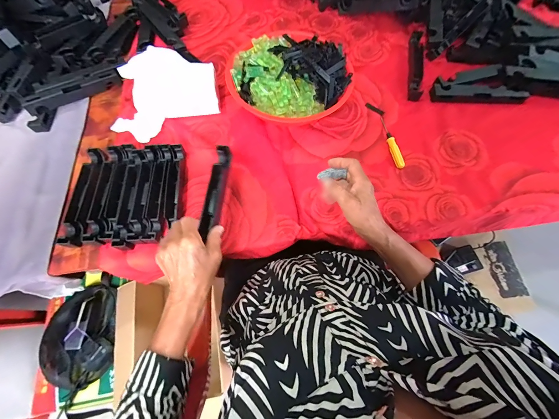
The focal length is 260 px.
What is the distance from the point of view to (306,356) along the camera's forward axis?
0.792ft

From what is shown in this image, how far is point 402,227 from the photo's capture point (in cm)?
49.4

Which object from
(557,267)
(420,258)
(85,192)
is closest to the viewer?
(420,258)

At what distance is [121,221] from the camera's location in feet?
1.509

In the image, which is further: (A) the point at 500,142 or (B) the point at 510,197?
(A) the point at 500,142

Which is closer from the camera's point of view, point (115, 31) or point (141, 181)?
point (141, 181)

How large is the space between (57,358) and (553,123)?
143.2 cm

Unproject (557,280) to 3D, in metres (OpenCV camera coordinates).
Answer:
(1.210, 0.310, 1.128)

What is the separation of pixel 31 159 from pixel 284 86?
1.809 ft

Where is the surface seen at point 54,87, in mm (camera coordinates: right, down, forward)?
(-505, -273, 580)

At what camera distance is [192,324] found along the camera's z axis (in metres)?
0.330

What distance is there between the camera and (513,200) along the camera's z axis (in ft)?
1.550

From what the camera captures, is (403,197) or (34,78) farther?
(34,78)

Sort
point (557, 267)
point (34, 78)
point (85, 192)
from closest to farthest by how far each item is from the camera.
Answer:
point (85, 192) < point (34, 78) < point (557, 267)

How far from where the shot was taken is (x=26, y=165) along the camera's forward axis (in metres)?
0.539

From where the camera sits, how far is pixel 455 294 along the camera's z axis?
35.7 cm

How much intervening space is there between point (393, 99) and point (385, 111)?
0.041m

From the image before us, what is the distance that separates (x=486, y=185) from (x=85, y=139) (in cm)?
84.3

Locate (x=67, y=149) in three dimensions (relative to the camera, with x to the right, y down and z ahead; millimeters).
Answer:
(-449, -128, 550)

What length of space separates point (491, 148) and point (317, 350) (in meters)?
0.666

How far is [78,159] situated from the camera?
54.1 cm

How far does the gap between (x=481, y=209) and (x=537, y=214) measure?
0.177m

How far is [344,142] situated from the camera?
0.541 metres
